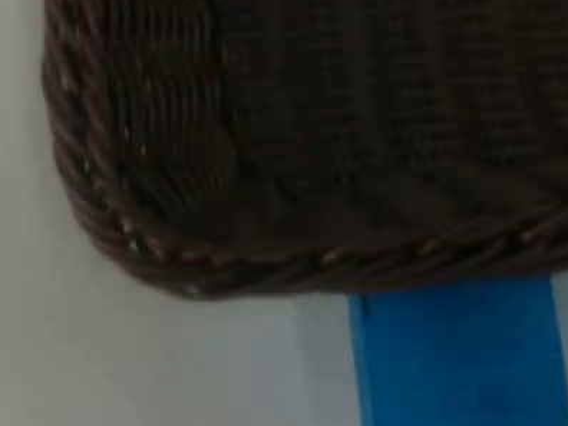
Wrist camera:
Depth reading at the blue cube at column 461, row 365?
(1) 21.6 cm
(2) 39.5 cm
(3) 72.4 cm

1

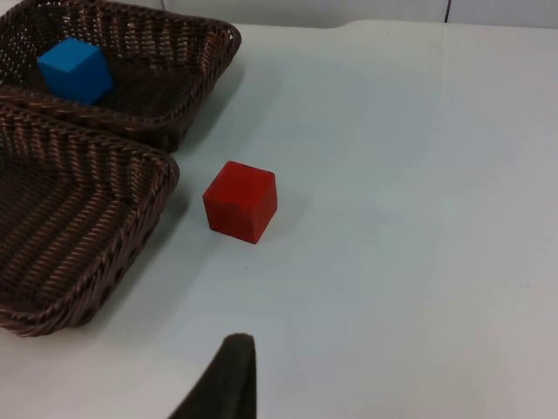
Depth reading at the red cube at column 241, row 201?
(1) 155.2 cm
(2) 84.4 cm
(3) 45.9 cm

3

